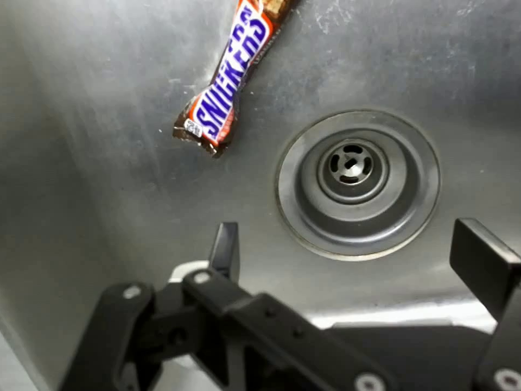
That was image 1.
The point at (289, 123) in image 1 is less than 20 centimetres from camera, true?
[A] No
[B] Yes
A
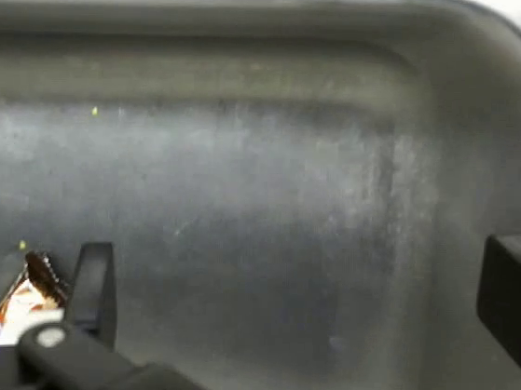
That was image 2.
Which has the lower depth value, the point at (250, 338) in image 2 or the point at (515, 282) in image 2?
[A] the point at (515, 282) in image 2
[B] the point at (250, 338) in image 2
A
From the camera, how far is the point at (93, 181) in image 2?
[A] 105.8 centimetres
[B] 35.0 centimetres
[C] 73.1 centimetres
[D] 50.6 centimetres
B
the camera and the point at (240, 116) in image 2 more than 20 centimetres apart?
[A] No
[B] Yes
B
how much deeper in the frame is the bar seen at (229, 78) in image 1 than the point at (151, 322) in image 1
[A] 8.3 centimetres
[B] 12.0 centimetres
B
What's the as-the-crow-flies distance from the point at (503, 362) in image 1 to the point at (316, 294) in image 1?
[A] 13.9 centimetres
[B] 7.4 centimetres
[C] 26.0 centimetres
C
